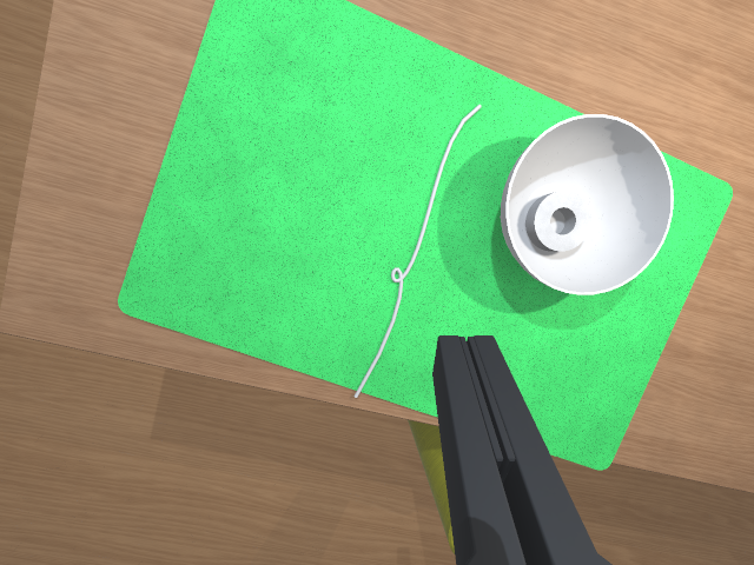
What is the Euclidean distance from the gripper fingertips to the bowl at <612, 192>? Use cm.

40.1cm

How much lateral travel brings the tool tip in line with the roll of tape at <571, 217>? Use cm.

20.7cm right

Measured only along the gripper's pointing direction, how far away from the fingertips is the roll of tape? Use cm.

28.7cm

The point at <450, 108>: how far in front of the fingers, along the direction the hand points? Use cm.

35.4cm

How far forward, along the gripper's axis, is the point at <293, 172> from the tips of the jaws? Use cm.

30.3cm

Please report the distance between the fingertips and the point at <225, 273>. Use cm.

34.1cm

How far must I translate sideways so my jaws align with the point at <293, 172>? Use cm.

12.3cm left

